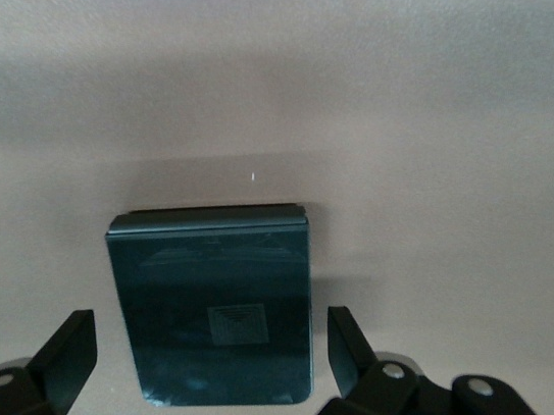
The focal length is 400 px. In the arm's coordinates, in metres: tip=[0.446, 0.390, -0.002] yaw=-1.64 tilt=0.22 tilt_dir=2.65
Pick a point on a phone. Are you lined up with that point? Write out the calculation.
Phone: pixel (210, 308)
Where the gripper would land: (212, 315)
Offset right in the picture ≈ 0.003 m
Offset up in the picture ≈ 0.017 m
Picture right, in the arm's axes = (cos(yaw), sin(yaw)) = (cos(-1.64), sin(-1.64)) = (-0.069, -0.998)
Picture up, in the arm's axes = (-sin(yaw), cos(yaw)) = (0.998, -0.069)
Move = offset right × picture right + offset up × picture up = 0.003 × (-0.069, -0.998) + 0.017 × (0.998, -0.069) = (0.017, -0.004) m
Target = tip + move = (0.446, 0.390) + (0.017, -0.004) = (0.463, 0.386) m
Distance to move = √(0.017² + (-0.004)²) = 0.017 m
Lined up (within 0.02 m)? 0.017 < 0.02, so yes
